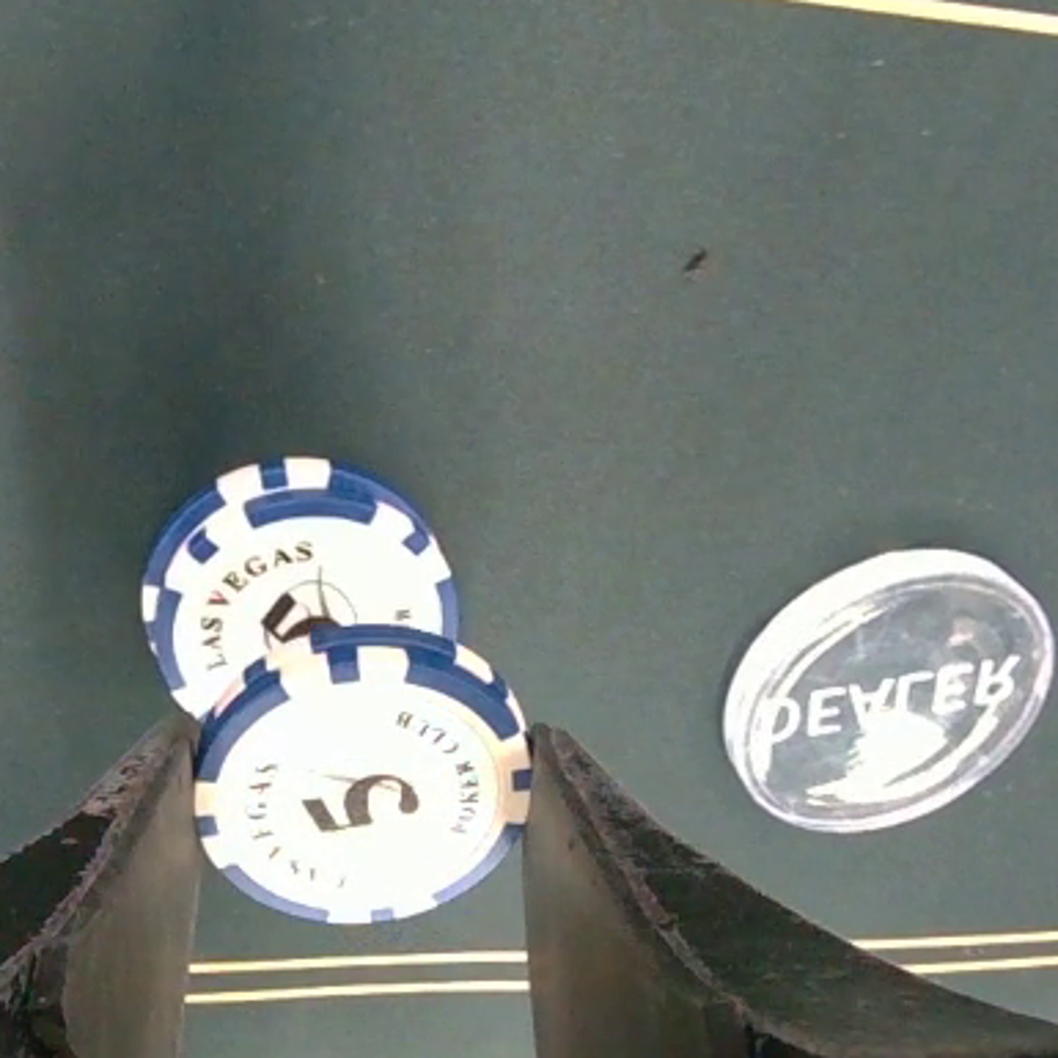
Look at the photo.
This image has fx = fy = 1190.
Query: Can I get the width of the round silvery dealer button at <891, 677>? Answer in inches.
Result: 2.0 inches
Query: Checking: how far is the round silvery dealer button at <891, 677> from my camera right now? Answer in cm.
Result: 18.1 centimeters
